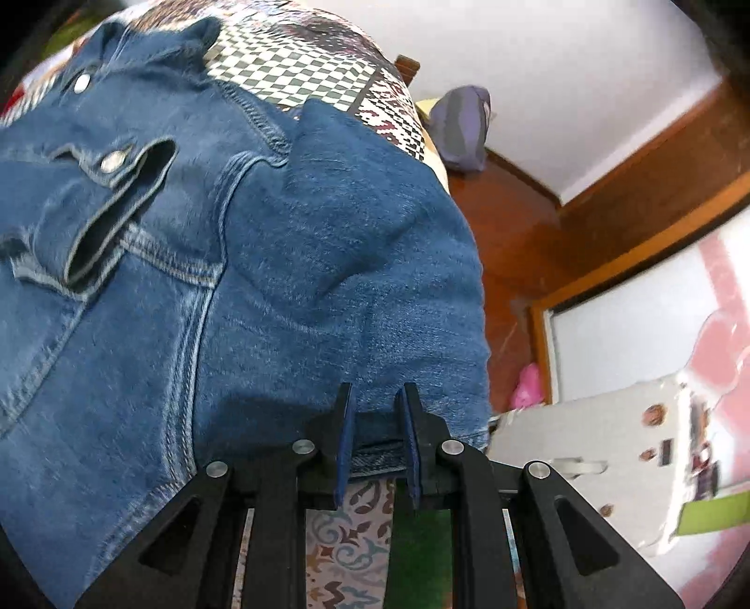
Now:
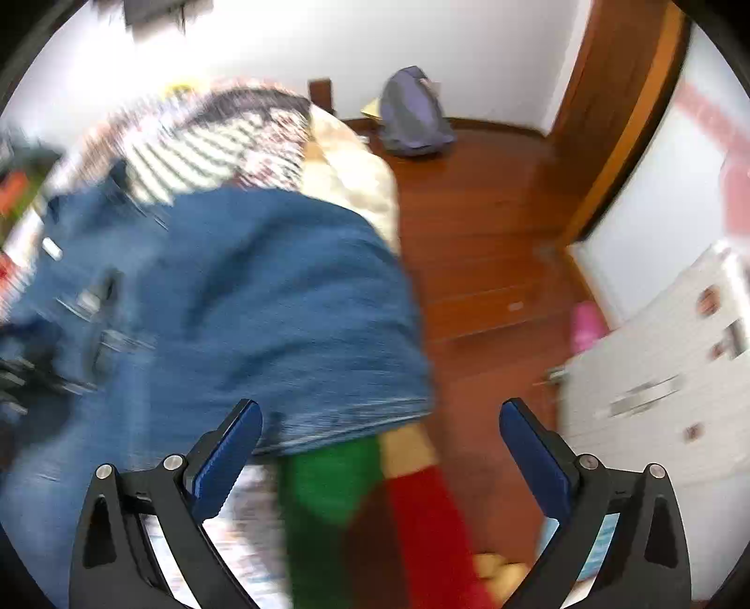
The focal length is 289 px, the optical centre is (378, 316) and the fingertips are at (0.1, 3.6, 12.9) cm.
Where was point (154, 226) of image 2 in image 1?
[238, 114]
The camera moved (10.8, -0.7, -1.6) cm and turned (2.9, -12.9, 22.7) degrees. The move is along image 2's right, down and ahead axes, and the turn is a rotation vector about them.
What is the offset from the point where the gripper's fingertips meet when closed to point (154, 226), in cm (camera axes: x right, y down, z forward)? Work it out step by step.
Match in image 1: (238, 114)
Lens distortion: too large to triangulate
Estimated depth ≈ 20.4 cm
Right of the camera ≈ -21.5 cm
Down from the camera ≈ -8.7 cm
From the fingertips = (right, down, depth) - fingertips = (-21.5, -8.7, 20.4) - (0.1, 3.6, 12.9) = (-21.6, -12.3, 7.5) cm
Between the fingers? no
